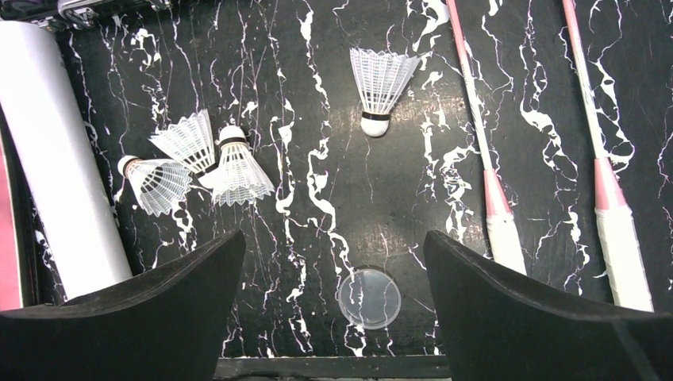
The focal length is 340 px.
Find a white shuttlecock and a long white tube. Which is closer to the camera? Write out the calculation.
White shuttlecock: pixel (384, 69), depth ≈ 28.5 cm
Long white tube: pixel (38, 102), depth ≈ 35.4 cm
Depths: 28.5 < 35.4
Closer: white shuttlecock
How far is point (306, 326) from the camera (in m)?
0.39
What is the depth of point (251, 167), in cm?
33.7
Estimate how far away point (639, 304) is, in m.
0.30
